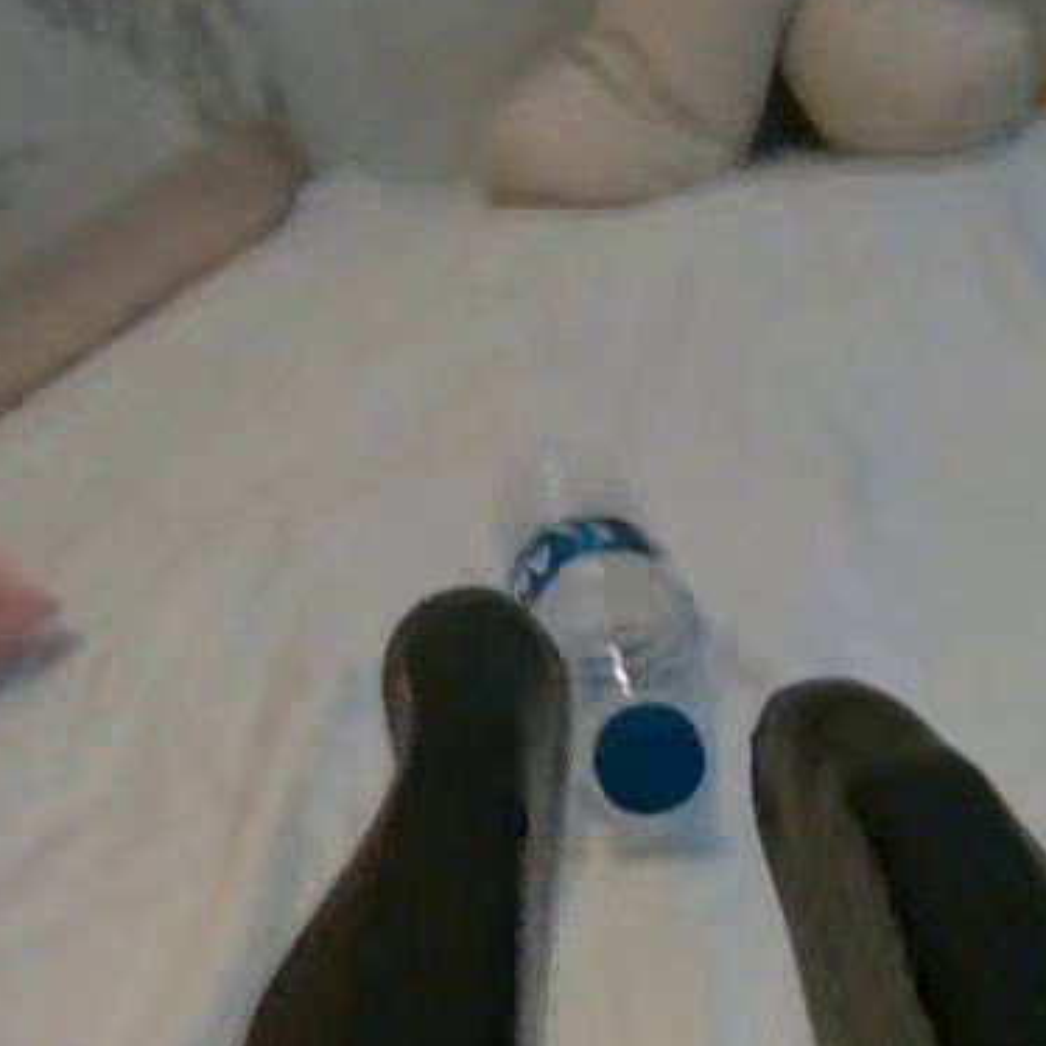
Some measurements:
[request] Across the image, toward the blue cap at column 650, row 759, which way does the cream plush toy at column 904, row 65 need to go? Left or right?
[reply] left
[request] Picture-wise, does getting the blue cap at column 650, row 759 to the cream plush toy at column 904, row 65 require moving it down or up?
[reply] up
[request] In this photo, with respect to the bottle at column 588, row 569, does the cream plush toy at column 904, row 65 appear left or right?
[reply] right
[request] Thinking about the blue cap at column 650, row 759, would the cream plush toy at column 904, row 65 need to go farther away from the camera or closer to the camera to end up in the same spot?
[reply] closer
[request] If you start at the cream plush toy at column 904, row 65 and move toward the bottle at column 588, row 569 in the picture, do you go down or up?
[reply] down
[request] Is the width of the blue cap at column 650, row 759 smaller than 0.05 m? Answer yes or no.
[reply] yes
